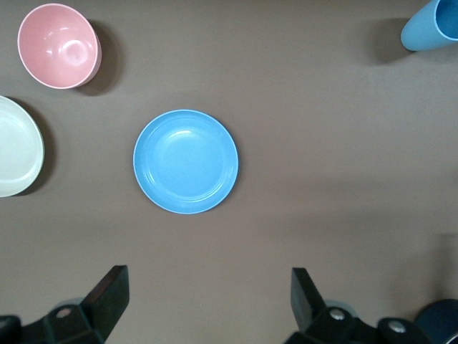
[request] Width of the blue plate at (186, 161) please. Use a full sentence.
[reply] The physical width of the blue plate at (186, 161) comes out to 20.3 cm.
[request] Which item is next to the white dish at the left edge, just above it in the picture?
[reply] The pink bowl is just above the white dish.
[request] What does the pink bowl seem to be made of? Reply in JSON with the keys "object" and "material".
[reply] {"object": "pink bowl", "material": "plastic"}
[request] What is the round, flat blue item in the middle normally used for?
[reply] Serving food
